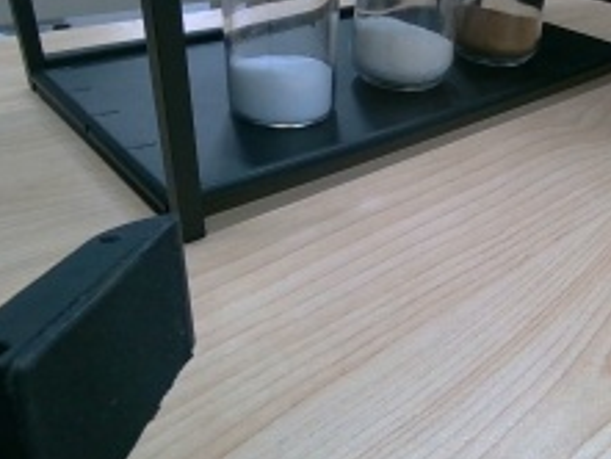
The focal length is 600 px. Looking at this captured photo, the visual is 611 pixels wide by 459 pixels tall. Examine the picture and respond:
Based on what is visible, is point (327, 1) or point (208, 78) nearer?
point (327, 1)

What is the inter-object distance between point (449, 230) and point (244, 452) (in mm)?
144

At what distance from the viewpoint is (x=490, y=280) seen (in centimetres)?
25.2

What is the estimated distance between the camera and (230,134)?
342 millimetres

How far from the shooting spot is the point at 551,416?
0.19m

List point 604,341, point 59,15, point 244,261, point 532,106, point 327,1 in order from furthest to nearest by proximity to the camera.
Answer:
point 59,15 > point 532,106 > point 327,1 > point 244,261 > point 604,341

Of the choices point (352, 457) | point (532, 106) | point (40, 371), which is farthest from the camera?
point (532, 106)

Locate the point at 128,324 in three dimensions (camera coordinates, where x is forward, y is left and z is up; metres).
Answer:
(0.082, 0.022, -0.012)

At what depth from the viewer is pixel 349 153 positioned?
1.056 ft

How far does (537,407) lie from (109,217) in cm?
20.6

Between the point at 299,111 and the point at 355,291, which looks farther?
the point at 299,111

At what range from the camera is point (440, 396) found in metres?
0.20

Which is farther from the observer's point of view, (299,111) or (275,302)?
(299,111)

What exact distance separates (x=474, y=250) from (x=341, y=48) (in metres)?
0.25

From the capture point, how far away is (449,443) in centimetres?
18.5

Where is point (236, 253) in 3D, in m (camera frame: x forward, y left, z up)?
(0.271, 0.029, -0.010)

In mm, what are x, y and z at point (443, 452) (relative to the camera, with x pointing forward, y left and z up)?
(183, -43, -68)

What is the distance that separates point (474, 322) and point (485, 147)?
0.511ft

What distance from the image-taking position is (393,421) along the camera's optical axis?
19.3cm

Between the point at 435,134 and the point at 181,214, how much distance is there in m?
0.17

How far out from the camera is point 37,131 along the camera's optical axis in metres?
0.37

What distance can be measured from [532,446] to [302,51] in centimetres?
22.9

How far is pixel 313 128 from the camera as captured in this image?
13.72 inches
